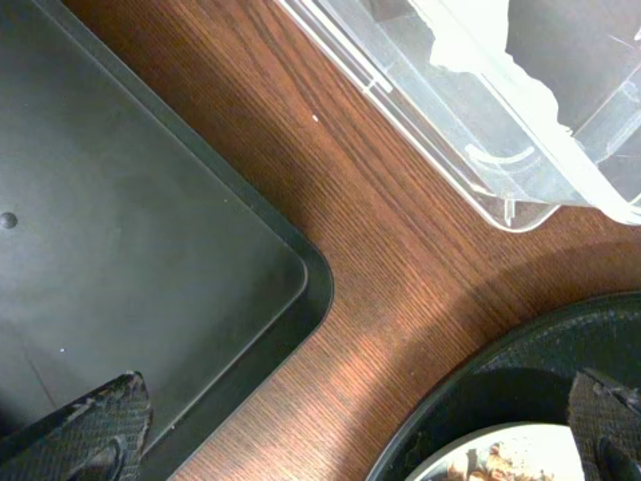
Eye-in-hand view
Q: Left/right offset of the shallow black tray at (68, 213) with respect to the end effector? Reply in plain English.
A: About 14.2 cm left, I think.
